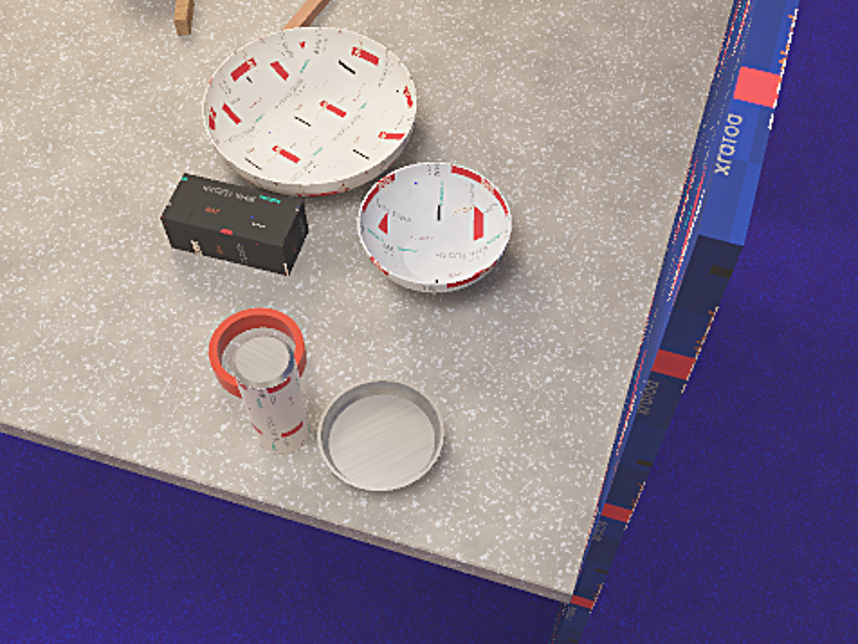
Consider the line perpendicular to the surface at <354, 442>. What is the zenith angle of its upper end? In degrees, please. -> ~0°
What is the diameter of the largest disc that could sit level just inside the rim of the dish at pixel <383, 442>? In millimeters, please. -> ~112 millimetres
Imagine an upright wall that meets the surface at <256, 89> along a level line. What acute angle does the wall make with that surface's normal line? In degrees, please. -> ~34°
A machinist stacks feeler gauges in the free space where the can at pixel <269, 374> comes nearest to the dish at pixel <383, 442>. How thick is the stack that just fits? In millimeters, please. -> ~9 millimetres
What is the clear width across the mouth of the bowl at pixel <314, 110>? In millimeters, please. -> ~226 millimetres
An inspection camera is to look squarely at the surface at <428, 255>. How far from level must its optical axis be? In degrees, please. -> ~90°
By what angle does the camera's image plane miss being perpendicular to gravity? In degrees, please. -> ~33°
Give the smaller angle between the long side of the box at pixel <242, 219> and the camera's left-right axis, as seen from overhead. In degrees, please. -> ~17°
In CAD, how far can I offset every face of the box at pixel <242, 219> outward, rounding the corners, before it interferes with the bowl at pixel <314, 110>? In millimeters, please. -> ~8 millimetres
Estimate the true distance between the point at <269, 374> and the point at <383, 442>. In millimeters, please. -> ~156 millimetres
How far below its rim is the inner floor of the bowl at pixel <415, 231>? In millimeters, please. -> ~57 millimetres
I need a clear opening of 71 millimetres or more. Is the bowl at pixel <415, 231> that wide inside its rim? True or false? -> true
